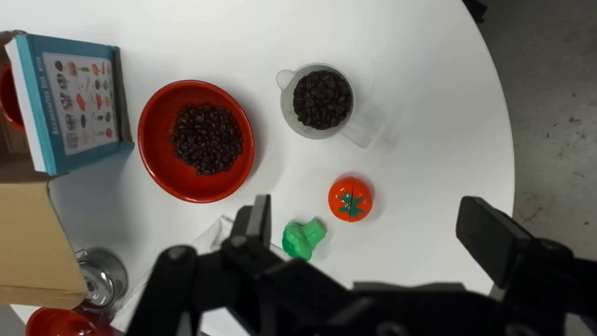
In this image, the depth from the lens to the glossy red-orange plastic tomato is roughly 439 mm.
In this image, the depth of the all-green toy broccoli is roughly 460 mm.
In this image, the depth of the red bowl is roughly 483 mm.
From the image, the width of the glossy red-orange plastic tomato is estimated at 58 mm.
